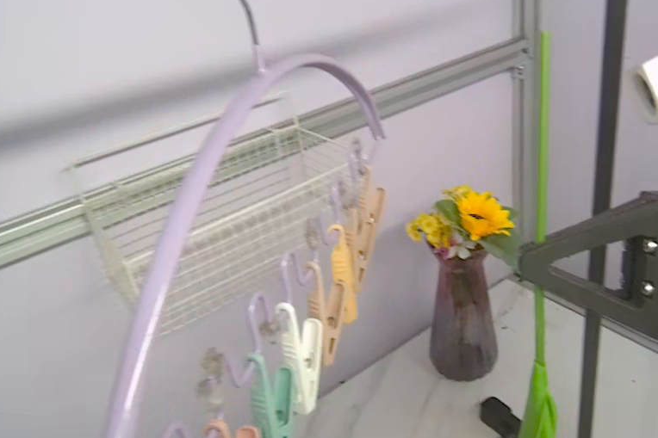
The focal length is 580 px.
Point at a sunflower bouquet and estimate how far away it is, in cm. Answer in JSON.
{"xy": [468, 226], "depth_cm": 72.0}
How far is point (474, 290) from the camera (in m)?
0.823
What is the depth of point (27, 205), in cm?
58.1
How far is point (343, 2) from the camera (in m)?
0.719
